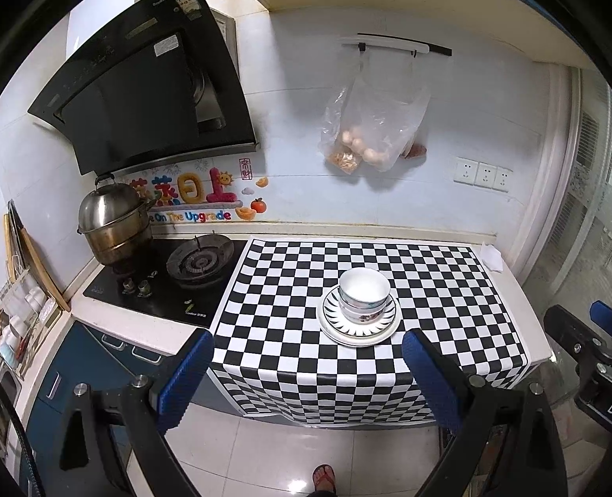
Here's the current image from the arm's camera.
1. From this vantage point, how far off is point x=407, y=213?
Along the camera's viewing axis, point x=407, y=213 is 81.1 cm out.
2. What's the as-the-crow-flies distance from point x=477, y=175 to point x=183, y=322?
The distance separating point x=477, y=175 and point x=183, y=322 is roughly 104.6 cm.
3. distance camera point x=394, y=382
In this image, the depth of point x=394, y=382 is roughly 43.5 cm.
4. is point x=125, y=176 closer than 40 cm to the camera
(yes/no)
No.
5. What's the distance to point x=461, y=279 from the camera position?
The distance between the lens and point x=461, y=279 is 65.8 cm.
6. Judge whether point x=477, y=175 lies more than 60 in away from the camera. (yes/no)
No.
